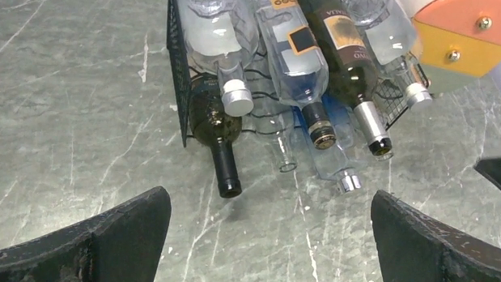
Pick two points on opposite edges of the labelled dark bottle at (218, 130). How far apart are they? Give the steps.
True size ≈ 14.6 cm
Opposite edges: (196, 79), (237, 172)
Size in pixels = √((237 − 196)² + (172 − 79)²) = 102 px
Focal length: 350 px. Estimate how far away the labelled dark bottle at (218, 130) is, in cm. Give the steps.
Distance from the camera = focal length × true size ÷ size in pixels = 350 × 14.6 ÷ 102 = 50.1 cm
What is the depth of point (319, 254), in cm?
50.5
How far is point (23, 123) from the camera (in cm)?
46.4
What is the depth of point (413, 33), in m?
0.53
